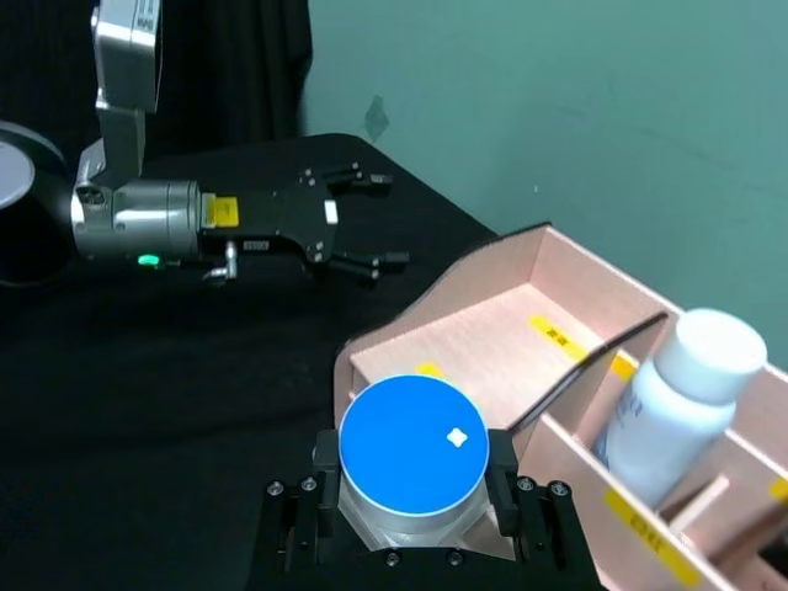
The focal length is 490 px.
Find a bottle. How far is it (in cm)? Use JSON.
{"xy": [677, 405], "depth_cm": 21.0}
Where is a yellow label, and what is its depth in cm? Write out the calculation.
Location: (223, 208)
Endpoints: (207, 212), (238, 212)
Size in pixels = 238 − 207 = 31 px
Real size ≈ 2.1 cm
Depth = focal length × real size ÷ size in pixels = 490 × 2.1 ÷ 31 = 33.2 cm
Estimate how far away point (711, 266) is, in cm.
42.1
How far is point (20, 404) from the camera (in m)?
0.37
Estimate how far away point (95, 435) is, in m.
0.36
